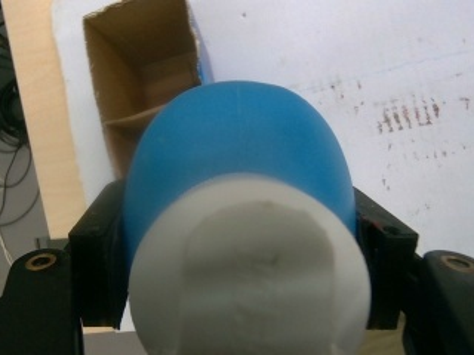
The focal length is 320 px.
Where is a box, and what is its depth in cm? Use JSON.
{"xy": [144, 51], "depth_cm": 40.5}
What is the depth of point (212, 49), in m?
0.44
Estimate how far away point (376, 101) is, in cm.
40.2
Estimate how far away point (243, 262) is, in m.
0.06
